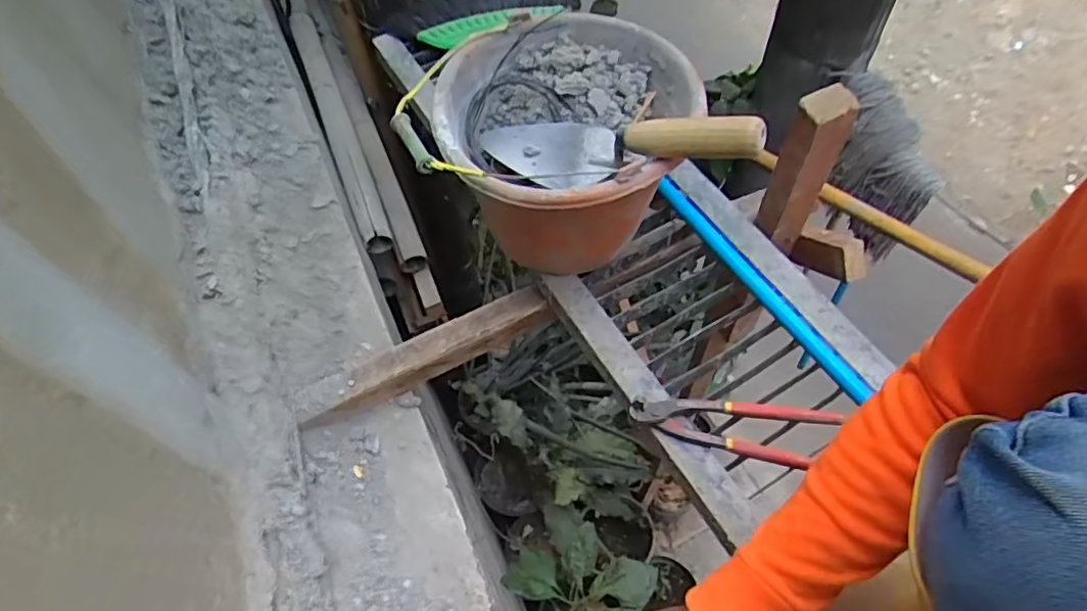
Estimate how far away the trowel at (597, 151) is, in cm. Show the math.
Endpoints: (483, 149), (767, 133)
True span ≈ 28.4 cm
Span in pixels = √((767 - 483)² + (149 - 133)²) = 284 px
Focal length ≈ 610 px
Depth = focal length × true span / span in pixels = 610 × 28.4 / 284 = 61.0 cm
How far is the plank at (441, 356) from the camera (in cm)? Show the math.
Endpoints: (296, 417), (545, 303)
True span ≈ 34.2 cm
Span in pixels = √((545 - 296)² + (417 - 303)²) = 274 px
Depth = focal length × true span / span in pixels = 610 × 34.2 / 274 = 76.1 cm
